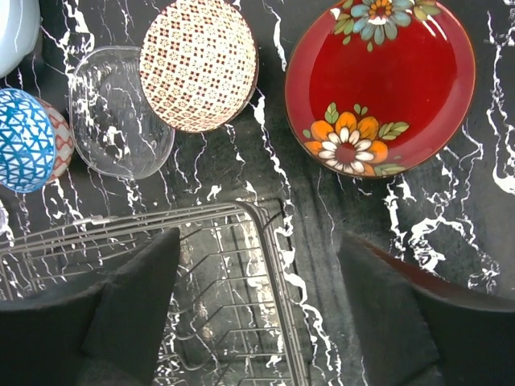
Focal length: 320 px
Input: Measured horizontally, which side edge of the photo is a shorter distance from the blue patterned bowl seen at 27,141: left or right?
Output: left
Input: To get the red gold-decorated dish seen at 381,74 more centred, should the arm rotate the camera a bit right?
Output: yes
